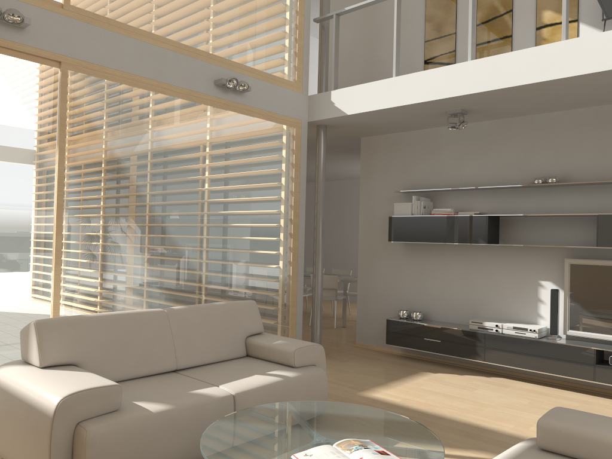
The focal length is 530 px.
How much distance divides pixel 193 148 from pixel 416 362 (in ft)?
11.1

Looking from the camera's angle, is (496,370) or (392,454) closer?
(392,454)

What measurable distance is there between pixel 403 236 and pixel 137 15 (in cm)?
356

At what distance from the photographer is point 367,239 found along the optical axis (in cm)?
678

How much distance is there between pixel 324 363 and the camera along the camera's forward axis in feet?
13.4

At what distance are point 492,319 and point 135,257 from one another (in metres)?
3.70

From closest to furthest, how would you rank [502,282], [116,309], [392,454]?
[392,454] → [116,309] → [502,282]

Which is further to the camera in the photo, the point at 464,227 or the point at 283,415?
the point at 464,227

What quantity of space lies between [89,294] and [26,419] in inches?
59.5

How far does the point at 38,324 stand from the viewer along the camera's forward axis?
10.2 feet

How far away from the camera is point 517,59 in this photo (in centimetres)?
447

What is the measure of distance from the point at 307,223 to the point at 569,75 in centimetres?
871

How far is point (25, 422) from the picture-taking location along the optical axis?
2.75m

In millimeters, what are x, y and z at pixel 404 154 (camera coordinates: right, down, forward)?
(1204, -913, 6450)

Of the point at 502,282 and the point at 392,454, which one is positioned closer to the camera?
the point at 392,454

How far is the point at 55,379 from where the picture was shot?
2.84 m

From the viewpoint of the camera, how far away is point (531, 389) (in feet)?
16.4

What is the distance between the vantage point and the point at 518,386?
5.08 m

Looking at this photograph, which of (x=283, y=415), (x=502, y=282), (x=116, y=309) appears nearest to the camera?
(x=283, y=415)

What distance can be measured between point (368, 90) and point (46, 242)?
3375mm

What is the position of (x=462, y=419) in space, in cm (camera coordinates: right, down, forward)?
(121, 147, 409)

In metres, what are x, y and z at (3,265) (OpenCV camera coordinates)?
(-2.13, 0.25, 3.72)

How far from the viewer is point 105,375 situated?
327 centimetres
